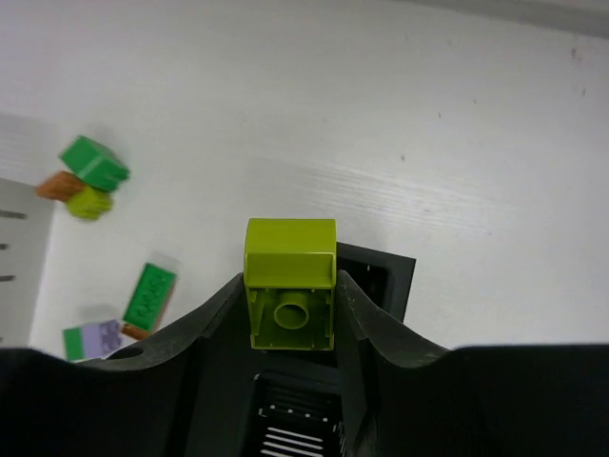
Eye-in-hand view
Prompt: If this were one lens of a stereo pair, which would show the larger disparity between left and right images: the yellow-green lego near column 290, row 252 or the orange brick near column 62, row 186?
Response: The yellow-green lego.

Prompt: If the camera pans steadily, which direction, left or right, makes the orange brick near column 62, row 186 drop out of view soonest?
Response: Right.

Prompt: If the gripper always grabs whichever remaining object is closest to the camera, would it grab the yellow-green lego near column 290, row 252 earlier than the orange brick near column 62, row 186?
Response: Yes.

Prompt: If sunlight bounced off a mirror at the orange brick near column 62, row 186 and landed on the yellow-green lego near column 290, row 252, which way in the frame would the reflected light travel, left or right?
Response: Right.

